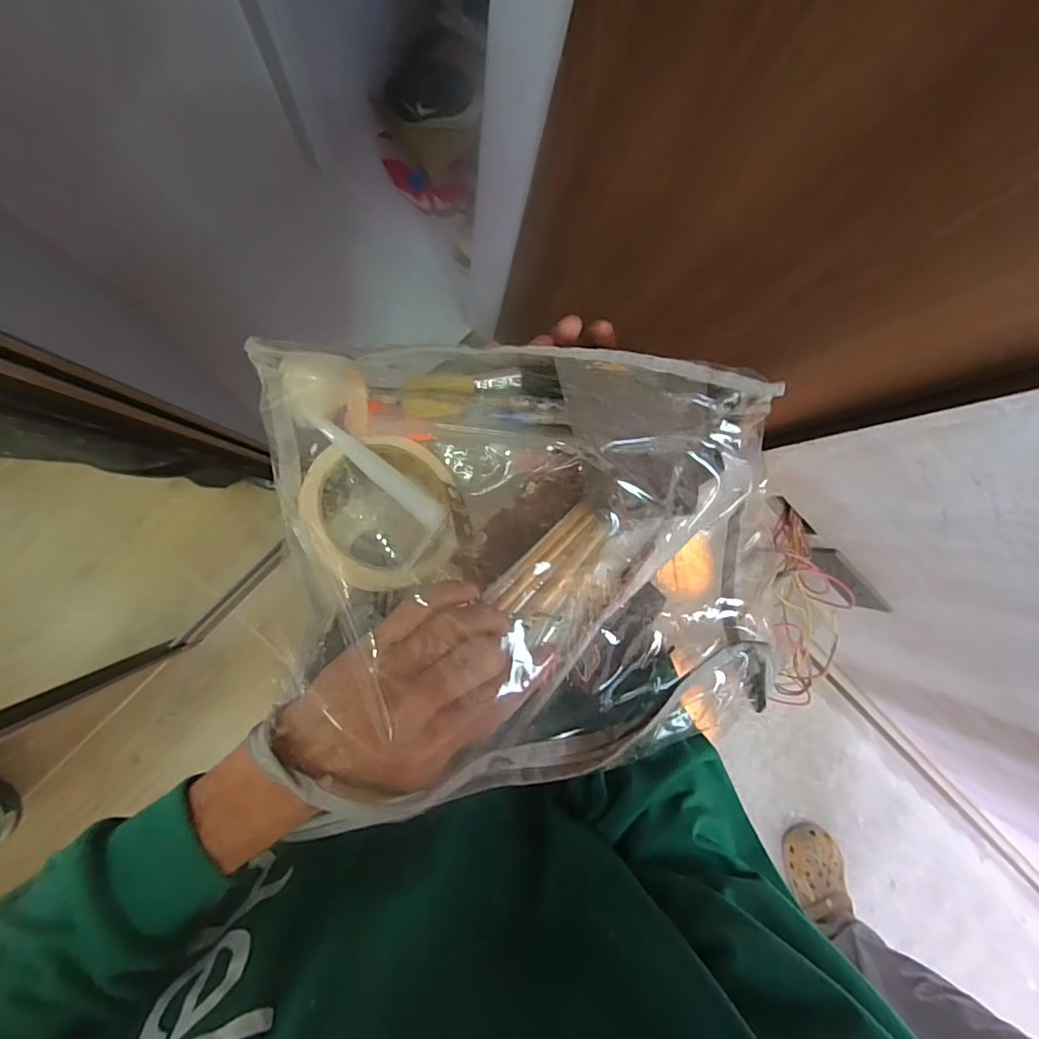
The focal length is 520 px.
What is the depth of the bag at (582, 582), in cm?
31.0
